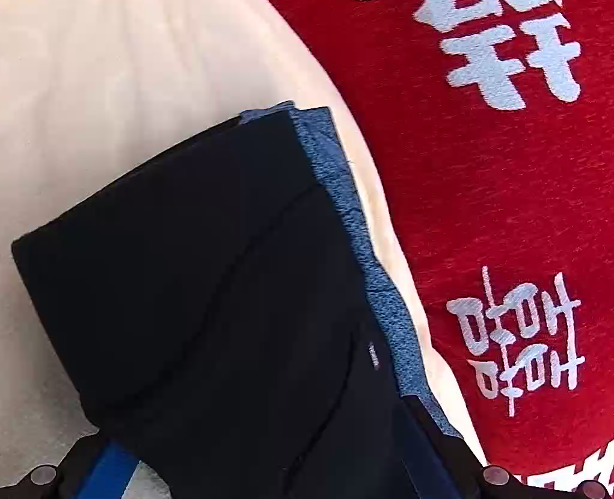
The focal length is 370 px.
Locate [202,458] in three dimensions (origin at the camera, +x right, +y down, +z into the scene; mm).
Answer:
(-38, 76, 116)

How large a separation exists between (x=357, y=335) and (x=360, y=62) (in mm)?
202

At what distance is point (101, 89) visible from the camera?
14.2cm

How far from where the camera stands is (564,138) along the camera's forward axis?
0.803 ft

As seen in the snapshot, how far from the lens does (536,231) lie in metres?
0.292

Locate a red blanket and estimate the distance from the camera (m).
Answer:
[540,202], 0.278 m

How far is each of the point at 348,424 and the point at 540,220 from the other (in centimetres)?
24.5

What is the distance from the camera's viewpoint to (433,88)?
0.251m

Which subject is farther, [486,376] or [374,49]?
[486,376]

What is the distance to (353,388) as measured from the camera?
20.2cm

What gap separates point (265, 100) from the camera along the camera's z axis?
0.224 metres

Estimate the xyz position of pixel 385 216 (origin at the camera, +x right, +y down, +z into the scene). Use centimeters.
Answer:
(6.7, -2.8, 31.0)

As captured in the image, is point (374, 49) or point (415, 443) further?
point (374, 49)

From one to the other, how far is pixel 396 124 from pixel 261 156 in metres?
0.155

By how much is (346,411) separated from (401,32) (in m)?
0.259

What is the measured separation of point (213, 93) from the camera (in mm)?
193

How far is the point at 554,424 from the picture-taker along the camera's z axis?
374mm
